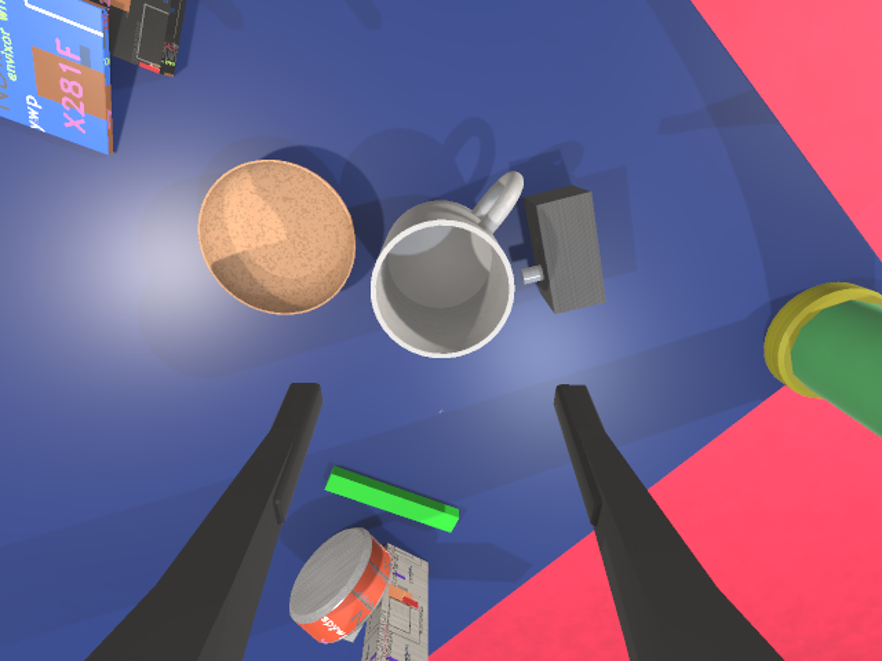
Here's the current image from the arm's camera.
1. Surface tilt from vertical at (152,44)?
90°.
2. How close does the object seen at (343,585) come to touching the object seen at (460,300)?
0.194 meters.
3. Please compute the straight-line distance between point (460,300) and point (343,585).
0.233 meters.
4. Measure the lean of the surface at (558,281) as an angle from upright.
90°.
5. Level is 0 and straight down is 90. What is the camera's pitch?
69°.
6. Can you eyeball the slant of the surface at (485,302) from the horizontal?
90°.
